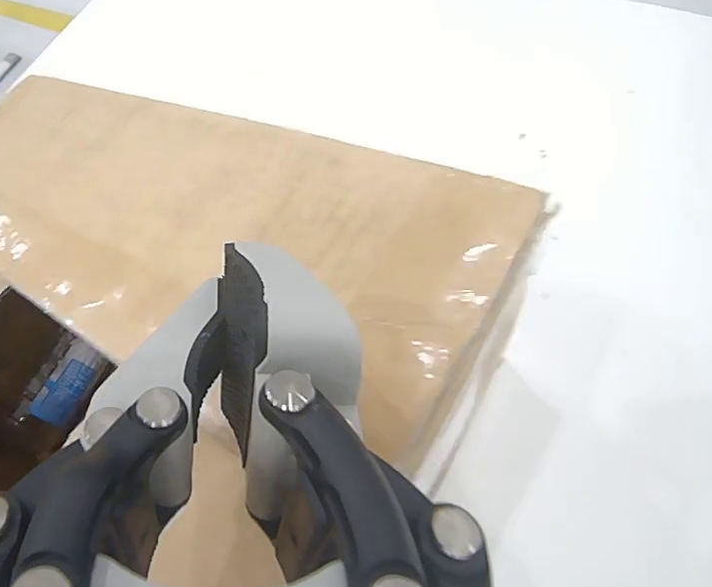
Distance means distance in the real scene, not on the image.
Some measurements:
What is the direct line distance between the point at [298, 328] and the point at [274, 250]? 1.0 inches
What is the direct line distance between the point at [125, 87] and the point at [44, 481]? 21.3 inches
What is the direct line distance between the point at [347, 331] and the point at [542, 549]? 9.1 inches
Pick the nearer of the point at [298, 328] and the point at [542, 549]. The point at [298, 328]
